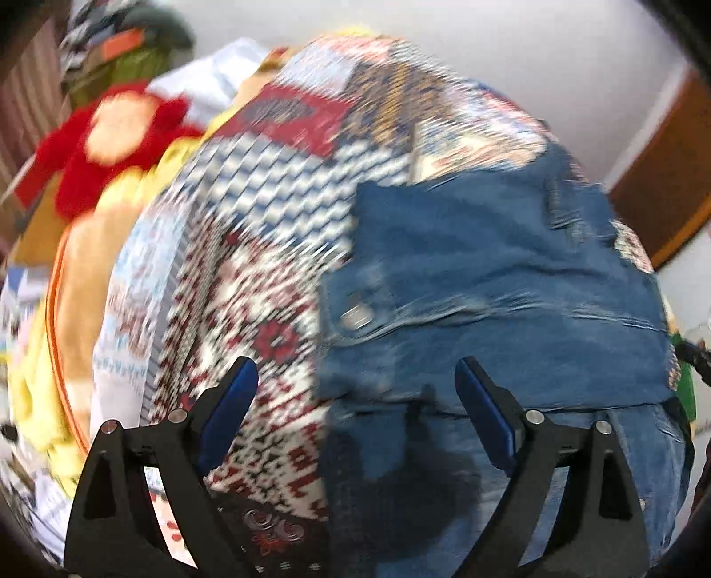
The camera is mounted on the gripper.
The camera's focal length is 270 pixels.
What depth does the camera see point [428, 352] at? about 17.4 cm
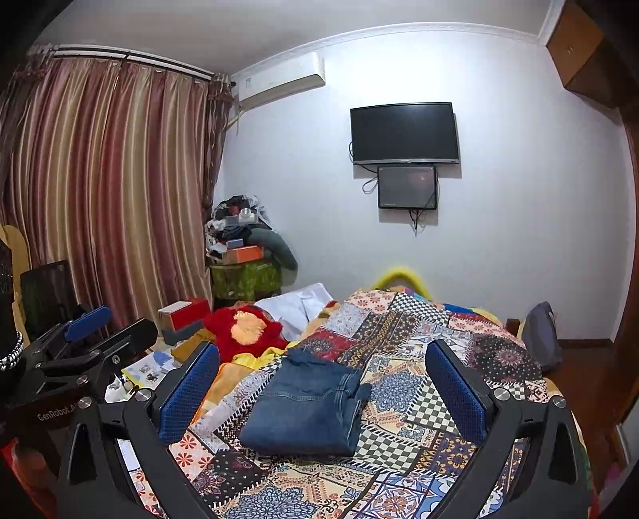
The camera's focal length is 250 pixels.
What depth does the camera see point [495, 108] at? about 109.9 cm
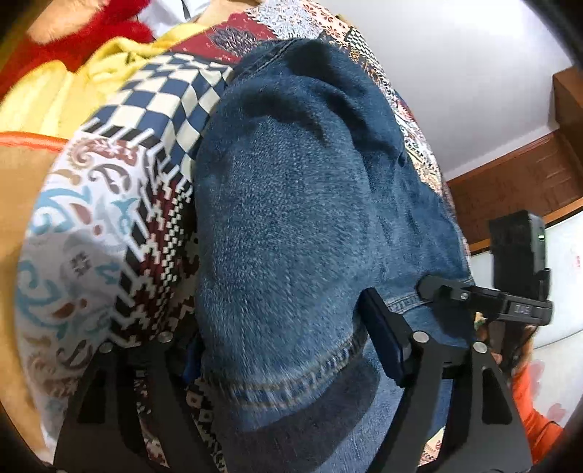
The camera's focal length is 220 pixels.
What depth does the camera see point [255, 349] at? about 6.5 cm
